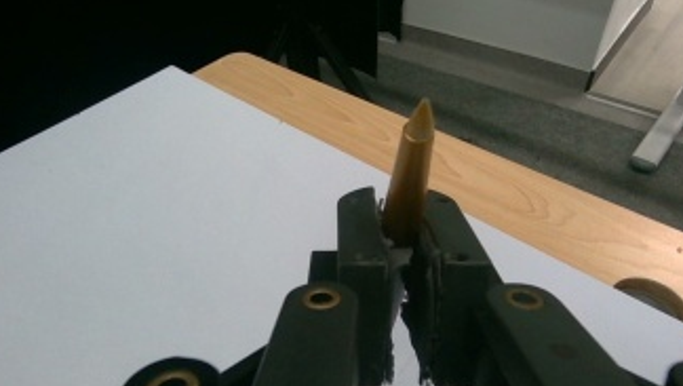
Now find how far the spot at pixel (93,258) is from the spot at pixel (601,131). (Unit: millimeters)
Around 1510 mm, point to point.
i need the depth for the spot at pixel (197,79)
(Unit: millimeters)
Roughly 541 mm from the viewpoint.
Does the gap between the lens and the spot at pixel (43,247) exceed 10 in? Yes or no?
yes
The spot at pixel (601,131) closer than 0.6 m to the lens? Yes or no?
no
